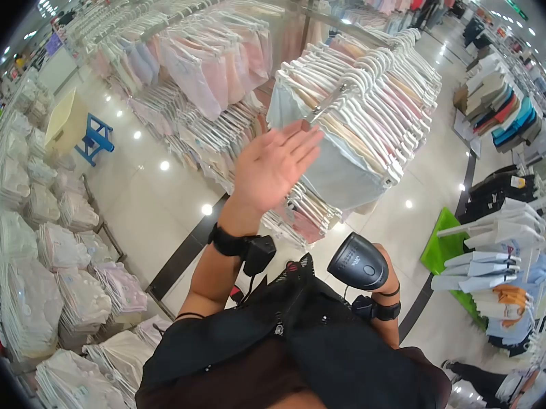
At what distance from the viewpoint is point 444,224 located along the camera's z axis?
1473mm

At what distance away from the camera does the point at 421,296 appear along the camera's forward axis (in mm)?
1339

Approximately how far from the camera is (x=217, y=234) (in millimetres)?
289

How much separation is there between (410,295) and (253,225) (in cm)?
174.5

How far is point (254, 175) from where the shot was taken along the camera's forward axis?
25.9cm

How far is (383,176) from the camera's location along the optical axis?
28.5cm

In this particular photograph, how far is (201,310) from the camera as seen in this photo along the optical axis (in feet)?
0.94

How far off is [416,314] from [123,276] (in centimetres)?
218.9

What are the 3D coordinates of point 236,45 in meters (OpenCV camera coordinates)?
(-0.082, -0.339, 0.350)

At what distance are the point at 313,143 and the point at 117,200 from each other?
1.97 m

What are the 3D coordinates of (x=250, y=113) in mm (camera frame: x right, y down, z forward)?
(-81, -319, 683)

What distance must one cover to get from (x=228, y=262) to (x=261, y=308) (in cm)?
8.7

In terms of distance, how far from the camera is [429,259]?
1393 millimetres

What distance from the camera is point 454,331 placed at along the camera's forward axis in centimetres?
144.9

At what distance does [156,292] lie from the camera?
1319mm

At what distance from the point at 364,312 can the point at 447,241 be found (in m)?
1.76

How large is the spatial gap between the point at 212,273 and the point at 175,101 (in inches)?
30.07

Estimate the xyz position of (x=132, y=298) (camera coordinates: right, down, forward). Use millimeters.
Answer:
(-826, 540, 927)
